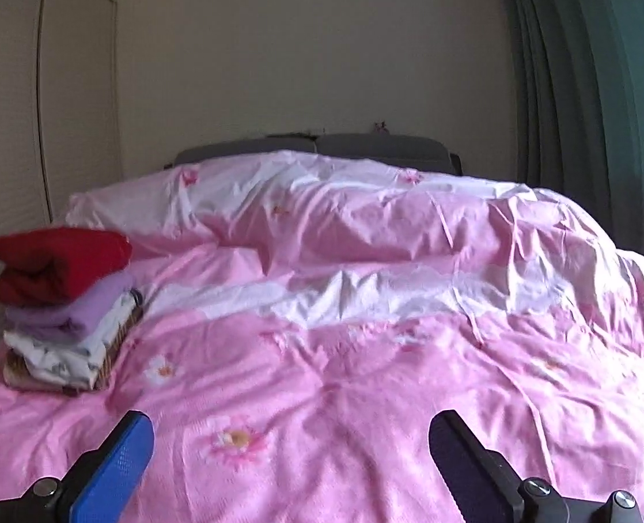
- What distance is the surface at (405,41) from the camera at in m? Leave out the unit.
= 2.19
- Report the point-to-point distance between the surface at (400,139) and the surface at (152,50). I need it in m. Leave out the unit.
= 1.87
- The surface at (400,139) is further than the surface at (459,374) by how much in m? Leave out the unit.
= 1.79
